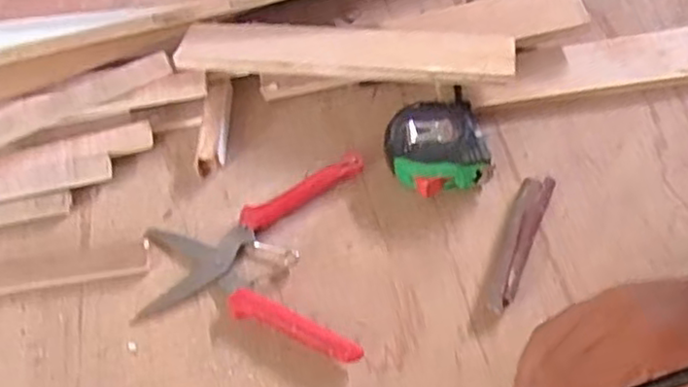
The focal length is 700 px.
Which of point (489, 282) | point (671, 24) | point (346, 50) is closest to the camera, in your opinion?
point (489, 282)

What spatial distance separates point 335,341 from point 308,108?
202 millimetres

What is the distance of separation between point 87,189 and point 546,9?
0.39m

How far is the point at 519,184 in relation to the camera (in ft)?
1.69

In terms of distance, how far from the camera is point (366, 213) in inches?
20.50

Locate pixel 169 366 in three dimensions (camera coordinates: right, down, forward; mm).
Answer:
(-118, 117, 471)

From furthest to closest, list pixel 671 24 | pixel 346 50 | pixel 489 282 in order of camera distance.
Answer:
1. pixel 671 24
2. pixel 346 50
3. pixel 489 282

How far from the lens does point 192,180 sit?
54.3 centimetres

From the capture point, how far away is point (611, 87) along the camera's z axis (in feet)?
1.82

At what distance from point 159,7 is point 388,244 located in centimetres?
26.3

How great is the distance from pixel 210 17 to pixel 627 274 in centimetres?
37.9

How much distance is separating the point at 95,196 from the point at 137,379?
0.498 feet

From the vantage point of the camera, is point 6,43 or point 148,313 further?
point 6,43

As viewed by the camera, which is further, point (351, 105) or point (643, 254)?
point (351, 105)

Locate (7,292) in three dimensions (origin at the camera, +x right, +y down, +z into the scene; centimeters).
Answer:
(-24.2, 7.1, 50.0)

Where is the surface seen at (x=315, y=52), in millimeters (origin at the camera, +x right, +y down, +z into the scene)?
(-22, -108, 536)

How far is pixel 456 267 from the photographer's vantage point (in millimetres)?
495

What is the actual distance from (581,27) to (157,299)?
39.3cm

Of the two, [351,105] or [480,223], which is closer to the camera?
[480,223]

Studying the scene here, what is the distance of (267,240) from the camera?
509mm

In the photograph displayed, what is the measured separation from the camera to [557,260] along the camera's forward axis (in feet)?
1.62

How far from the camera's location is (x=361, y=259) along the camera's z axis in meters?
0.50

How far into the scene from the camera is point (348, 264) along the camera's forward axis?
1.635ft
